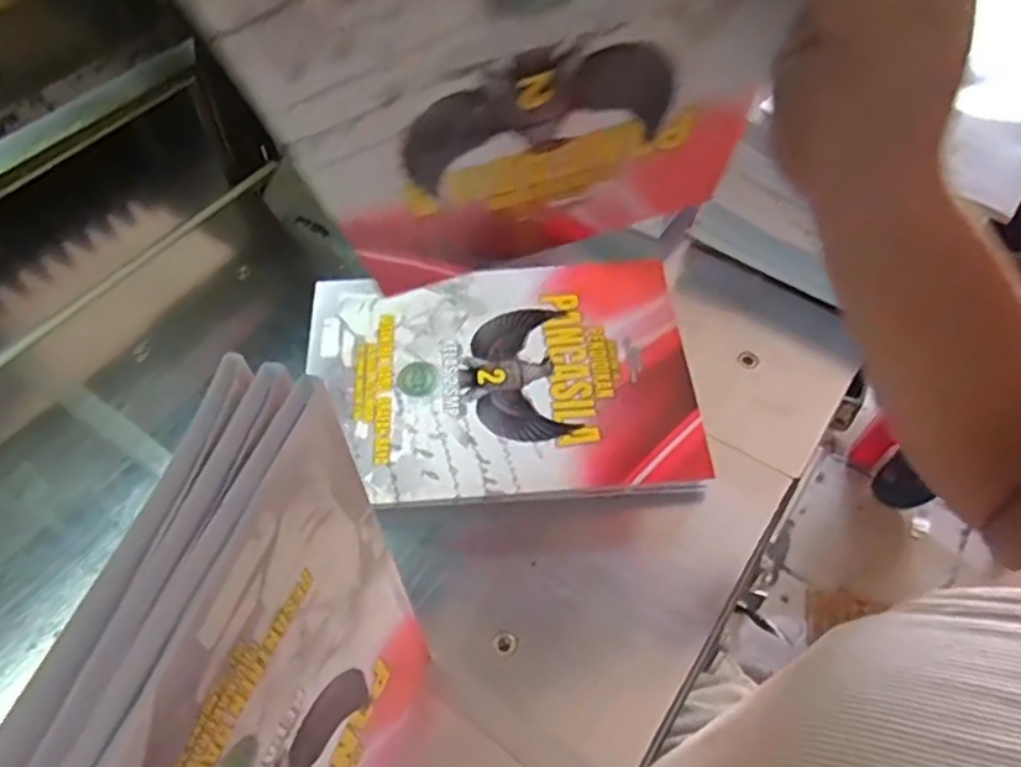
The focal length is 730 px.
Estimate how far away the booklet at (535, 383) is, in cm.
58.8
